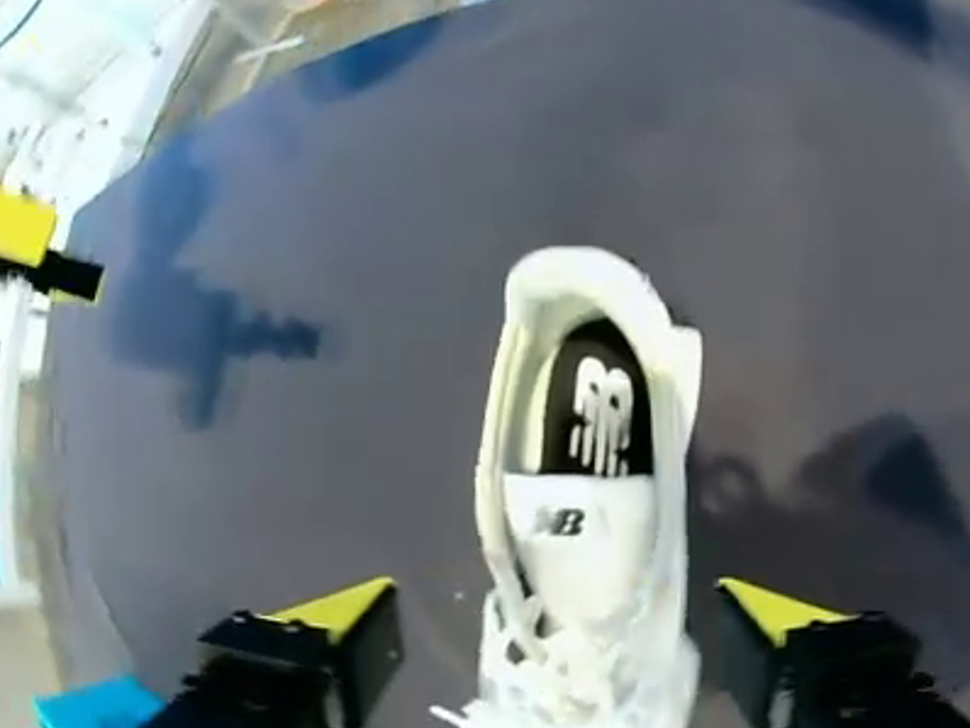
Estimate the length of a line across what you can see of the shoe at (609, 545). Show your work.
Actual span ≈ 7.8 cm
Edge pixels: (477, 523), (688, 559)
Span in the image = √((688 − 477)² + (559 − 523)²) = 214 px
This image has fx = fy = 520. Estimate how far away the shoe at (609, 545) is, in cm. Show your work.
Distance = focal length × actual span / span in the image = 520 × 7.8 / 214 = 19.0 cm
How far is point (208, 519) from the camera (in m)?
0.334
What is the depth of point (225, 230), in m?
0.374
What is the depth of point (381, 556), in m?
0.293
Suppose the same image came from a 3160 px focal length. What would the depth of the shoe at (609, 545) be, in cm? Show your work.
Distance = focal length × actual span / span in the image = 3160 × 7.8 / 214 = 115.2 cm
